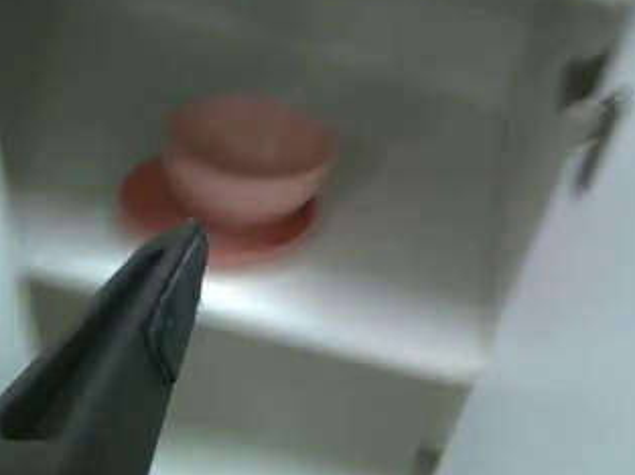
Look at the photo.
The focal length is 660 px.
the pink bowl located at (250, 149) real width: 5.2 inches
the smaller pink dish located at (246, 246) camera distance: 20.7 inches
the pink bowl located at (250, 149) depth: 23.3 inches
